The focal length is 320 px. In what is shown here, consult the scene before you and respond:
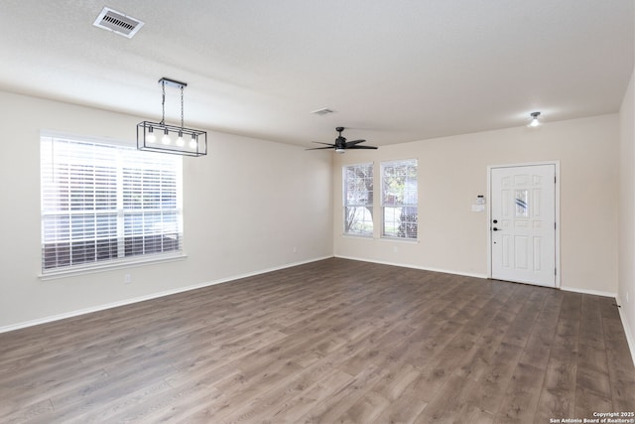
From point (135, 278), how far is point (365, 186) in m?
5.11

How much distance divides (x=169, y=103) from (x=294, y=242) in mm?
3949

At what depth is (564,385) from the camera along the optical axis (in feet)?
8.05

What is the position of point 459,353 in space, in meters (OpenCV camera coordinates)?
(1.34, 1.34, 2.99)

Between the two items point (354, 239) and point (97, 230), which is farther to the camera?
point (354, 239)

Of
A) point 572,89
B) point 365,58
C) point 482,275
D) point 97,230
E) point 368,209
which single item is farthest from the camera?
point 368,209

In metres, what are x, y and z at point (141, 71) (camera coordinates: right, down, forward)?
(-1.70, -1.35, 3.06)

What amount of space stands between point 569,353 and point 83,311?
5556 millimetres

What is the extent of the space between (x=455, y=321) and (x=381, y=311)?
2.92ft

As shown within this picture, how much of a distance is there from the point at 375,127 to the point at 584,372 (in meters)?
4.07

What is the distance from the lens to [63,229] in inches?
160

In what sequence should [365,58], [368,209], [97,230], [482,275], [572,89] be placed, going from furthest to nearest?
[368,209] > [482,275] > [97,230] > [572,89] > [365,58]

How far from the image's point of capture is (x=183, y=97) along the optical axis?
3.77 metres

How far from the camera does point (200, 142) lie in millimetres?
5434

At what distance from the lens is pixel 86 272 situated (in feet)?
13.8

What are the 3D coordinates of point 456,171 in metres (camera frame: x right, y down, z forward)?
(2.69, -0.78, 6.11)

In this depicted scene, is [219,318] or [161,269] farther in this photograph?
[161,269]

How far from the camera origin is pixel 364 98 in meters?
3.87

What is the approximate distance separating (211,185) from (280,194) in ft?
5.30

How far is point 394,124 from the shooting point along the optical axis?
515 centimetres

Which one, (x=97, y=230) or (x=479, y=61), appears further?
(x=97, y=230)

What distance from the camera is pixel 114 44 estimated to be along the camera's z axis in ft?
8.32

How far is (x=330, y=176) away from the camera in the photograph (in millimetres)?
8078
